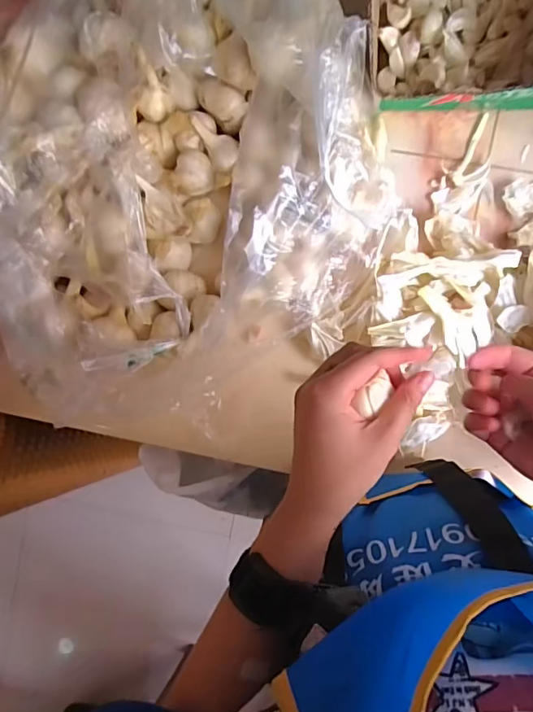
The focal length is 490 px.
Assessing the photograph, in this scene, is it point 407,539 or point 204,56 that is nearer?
point 407,539

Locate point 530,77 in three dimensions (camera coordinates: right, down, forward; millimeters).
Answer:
(283, -291, 539)

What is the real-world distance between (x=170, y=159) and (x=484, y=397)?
454 mm

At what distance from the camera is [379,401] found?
311 millimetres

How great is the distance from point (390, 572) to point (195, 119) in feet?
1.651

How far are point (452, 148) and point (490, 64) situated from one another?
0.273 feet

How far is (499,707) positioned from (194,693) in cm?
20.4

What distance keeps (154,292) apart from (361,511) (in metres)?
0.309

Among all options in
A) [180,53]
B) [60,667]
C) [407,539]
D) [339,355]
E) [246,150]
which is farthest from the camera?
[60,667]

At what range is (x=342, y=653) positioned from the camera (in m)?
0.208

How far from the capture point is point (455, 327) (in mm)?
513

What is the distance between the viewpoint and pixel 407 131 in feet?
1.950

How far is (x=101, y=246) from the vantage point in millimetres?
552

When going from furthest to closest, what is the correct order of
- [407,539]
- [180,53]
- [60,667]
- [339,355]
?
1. [60,667]
2. [180,53]
3. [407,539]
4. [339,355]

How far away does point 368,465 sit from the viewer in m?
0.299

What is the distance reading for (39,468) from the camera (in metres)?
0.720

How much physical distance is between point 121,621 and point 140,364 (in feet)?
5.480

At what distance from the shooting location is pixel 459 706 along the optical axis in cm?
18.8

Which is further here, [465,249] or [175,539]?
[175,539]

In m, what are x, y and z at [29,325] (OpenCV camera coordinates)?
(-0.239, -0.026, 0.538)

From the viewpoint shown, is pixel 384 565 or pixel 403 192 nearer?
pixel 384 565

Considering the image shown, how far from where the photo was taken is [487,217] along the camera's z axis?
0.571 meters

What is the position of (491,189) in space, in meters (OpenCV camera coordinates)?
(0.260, -0.187, 0.569)
